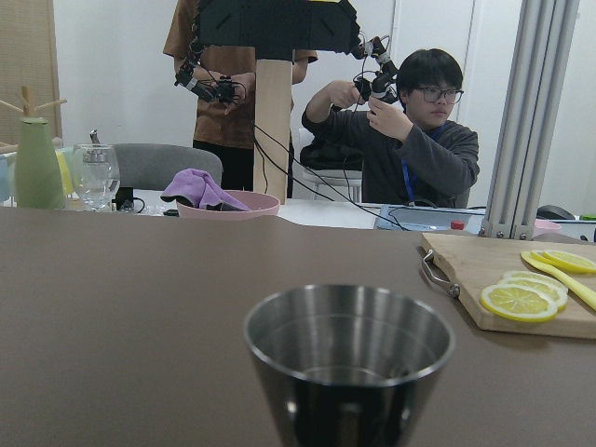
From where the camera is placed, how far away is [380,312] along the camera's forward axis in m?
0.130

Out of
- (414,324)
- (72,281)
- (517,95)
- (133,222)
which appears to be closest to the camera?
(414,324)

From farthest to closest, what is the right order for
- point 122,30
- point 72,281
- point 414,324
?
1. point 122,30
2. point 72,281
3. point 414,324

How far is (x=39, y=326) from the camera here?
13.06 inches

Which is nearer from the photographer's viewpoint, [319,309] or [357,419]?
[357,419]

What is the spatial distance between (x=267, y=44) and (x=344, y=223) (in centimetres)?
51.6

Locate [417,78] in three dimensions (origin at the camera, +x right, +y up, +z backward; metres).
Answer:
(0.354, 0.438, -1.289)

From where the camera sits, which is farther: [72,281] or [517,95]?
[517,95]

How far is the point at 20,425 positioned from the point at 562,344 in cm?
38.2

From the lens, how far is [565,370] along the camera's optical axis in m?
0.314

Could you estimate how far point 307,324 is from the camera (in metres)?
0.132

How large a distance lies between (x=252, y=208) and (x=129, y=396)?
0.661 meters

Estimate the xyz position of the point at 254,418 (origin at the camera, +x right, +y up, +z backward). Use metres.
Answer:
(-0.025, -0.110, -0.248)

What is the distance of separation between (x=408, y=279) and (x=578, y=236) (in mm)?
730

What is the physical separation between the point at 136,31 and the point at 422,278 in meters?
2.391

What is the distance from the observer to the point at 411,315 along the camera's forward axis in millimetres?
123

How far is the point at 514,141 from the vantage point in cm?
58.4

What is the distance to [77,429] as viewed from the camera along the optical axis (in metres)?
0.232

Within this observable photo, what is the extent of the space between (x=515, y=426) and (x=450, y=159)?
1.042 meters

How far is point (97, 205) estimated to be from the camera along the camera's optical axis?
0.746 m

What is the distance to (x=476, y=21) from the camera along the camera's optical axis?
2306mm

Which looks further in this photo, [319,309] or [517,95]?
[517,95]

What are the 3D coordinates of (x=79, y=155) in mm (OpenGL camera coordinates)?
(-361, 116, -715)
